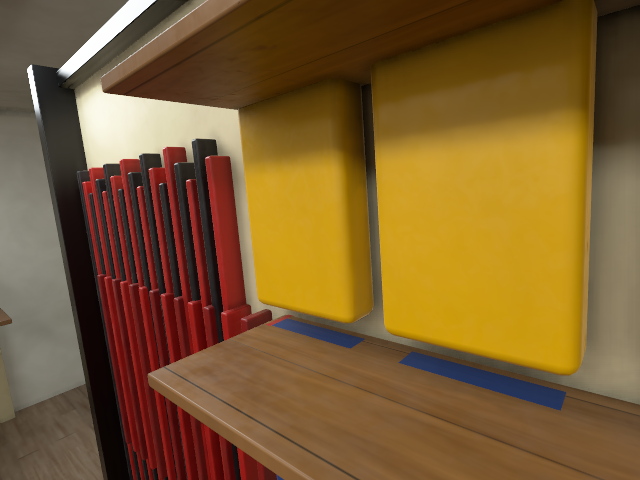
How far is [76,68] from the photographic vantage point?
137.6cm

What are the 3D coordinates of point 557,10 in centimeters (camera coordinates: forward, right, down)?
(37.9, 25.0, -24.1)

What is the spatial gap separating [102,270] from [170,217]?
27.32 inches

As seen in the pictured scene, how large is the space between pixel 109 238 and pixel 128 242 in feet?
0.698

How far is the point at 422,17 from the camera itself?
15.32 inches

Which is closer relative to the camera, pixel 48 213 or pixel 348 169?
pixel 348 169

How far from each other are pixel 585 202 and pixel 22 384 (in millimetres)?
5263

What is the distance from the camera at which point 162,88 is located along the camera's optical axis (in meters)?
0.569

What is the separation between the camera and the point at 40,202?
13.110 feet

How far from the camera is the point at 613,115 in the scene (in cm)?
43.1

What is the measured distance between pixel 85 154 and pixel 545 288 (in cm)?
184.9

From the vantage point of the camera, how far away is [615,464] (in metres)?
0.369

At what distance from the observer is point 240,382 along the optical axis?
585 mm

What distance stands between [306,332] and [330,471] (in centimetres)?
38.3

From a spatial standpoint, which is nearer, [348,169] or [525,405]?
[525,405]

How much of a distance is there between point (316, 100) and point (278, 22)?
236 mm

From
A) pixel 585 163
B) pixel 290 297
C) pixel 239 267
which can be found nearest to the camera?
pixel 585 163

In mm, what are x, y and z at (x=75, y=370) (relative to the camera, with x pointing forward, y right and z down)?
(4312, -2921, 1559)

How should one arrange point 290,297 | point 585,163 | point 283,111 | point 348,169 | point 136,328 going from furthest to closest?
point 136,328 > point 290,297 > point 283,111 > point 348,169 > point 585,163

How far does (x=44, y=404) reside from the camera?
4005mm

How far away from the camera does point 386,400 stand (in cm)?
50.7

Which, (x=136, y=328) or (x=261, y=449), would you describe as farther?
(x=136, y=328)

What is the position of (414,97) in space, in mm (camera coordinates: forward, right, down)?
(496, 130, -196)
